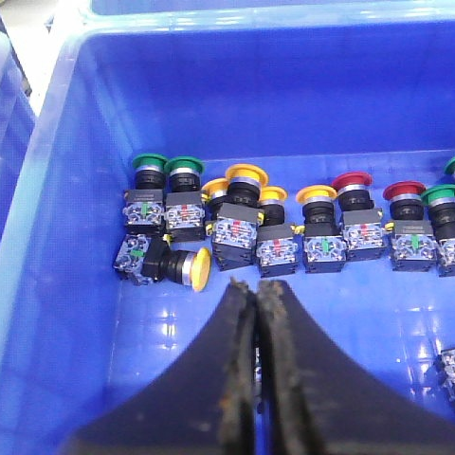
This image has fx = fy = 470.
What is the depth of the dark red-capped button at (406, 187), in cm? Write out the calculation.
Physical size ≈ 3.4 cm
Edges: (384, 192), (423, 185)
Size in the image = √((423 − 384)² + (192 − 185)²) = 40 px
Distance = focal length × physical size / size in the image = 470 × 3.4 / 40 = 40.0 cm
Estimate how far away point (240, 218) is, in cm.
38.2
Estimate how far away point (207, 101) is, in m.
0.409
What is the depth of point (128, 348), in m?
0.378
